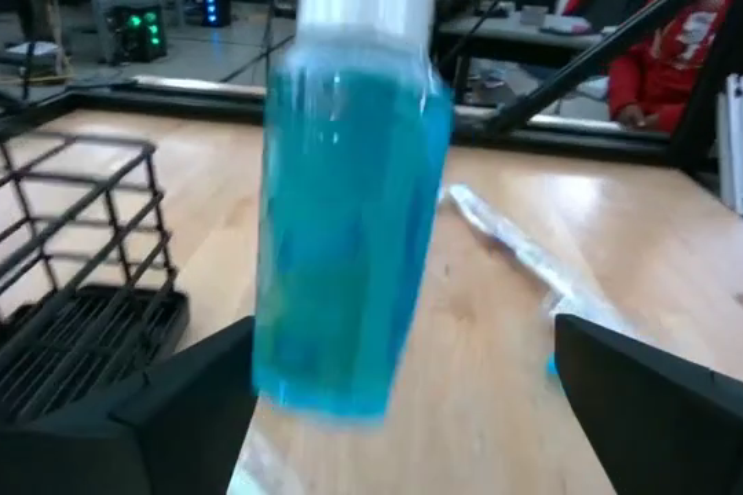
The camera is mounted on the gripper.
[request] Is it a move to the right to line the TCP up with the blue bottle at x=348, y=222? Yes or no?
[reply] No
